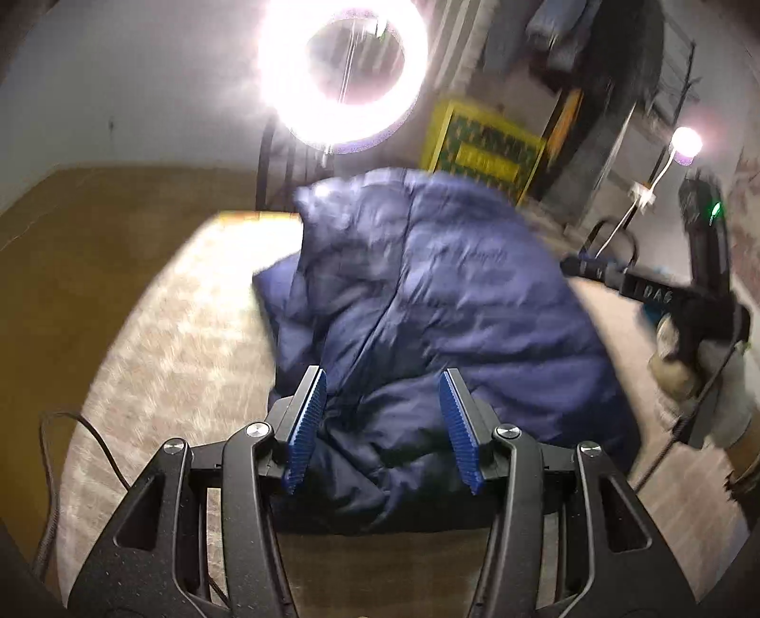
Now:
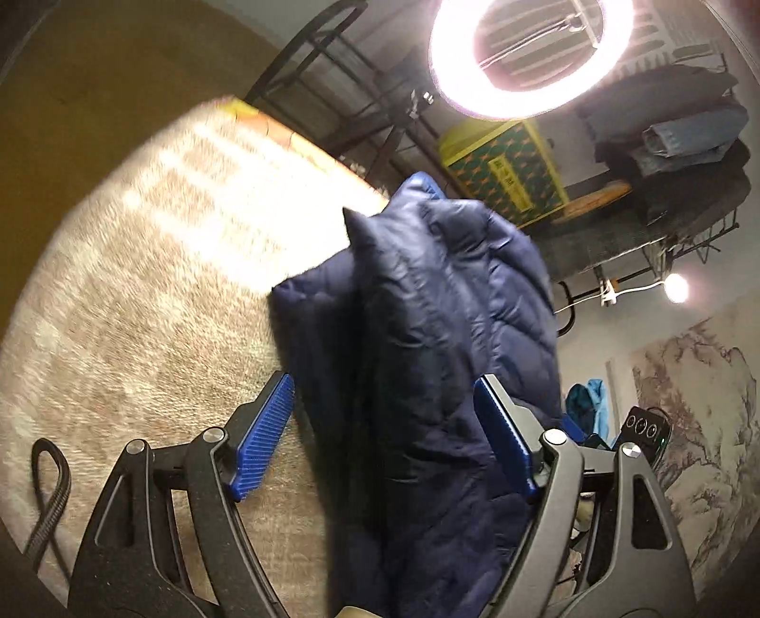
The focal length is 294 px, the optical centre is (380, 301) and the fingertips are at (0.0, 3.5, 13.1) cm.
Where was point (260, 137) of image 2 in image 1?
[240, 225]
